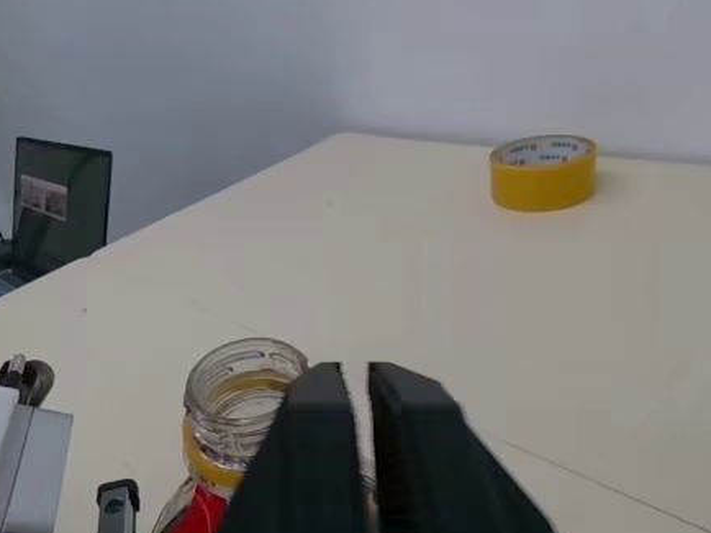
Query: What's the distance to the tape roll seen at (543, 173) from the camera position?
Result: 55.8 cm
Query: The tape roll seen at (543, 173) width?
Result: 8.7 cm
